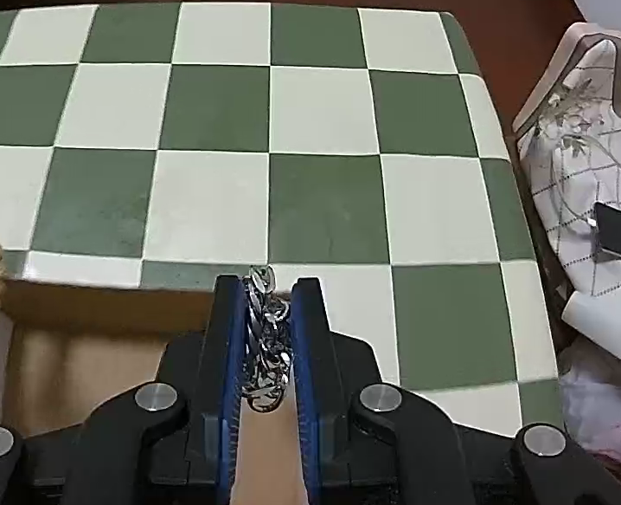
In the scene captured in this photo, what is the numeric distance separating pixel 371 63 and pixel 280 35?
77 mm

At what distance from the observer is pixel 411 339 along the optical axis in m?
0.315

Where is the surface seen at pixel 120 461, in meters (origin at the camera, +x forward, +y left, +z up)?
(0.063, 0.024, -0.028)

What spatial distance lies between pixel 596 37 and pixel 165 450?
0.777 m

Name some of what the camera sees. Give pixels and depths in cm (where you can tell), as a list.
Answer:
- box (89, 373): 28.2 cm
- silver chain (267, 333)

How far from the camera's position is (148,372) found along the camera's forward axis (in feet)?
0.944

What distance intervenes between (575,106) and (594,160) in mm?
84

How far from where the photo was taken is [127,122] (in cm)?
35.5

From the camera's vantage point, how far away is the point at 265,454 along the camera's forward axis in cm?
27.8

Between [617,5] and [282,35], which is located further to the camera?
[617,5]

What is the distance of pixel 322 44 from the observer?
404 mm

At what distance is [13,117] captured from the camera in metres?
0.346

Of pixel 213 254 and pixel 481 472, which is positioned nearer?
pixel 481 472

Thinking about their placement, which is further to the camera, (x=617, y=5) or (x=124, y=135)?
(x=617, y=5)

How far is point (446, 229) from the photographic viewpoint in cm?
34.7

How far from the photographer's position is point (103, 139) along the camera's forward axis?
0.347 meters

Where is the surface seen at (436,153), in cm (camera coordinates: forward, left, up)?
(37.1, -9.1, 6.8)

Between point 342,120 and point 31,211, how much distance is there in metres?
0.226
